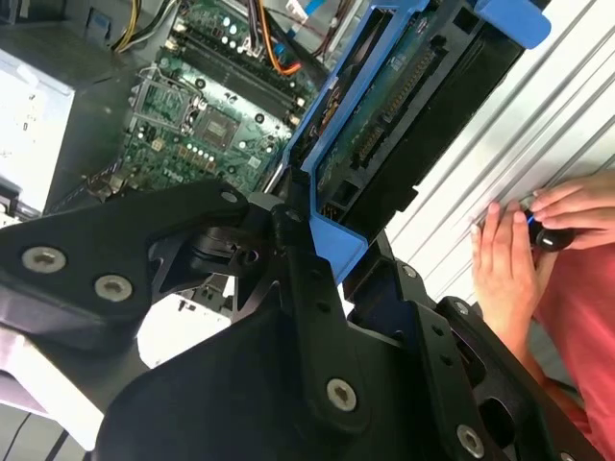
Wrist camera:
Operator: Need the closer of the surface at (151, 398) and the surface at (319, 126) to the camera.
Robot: It looks like the surface at (151, 398) is nearer.
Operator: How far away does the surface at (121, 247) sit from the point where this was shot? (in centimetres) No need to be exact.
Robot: I'd estimate 8 centimetres.
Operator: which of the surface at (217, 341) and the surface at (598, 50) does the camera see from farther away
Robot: The surface at (598, 50) lies farther out.
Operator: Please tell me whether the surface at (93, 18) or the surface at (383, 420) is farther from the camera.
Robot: Probably the surface at (93, 18).
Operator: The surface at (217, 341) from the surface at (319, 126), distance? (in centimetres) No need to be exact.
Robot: Roughly 14 centimetres in a straight line.
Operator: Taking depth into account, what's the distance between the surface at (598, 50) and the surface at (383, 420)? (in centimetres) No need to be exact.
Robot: Somewhere around 50 centimetres.
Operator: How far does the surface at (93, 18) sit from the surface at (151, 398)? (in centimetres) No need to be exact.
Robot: 48 centimetres
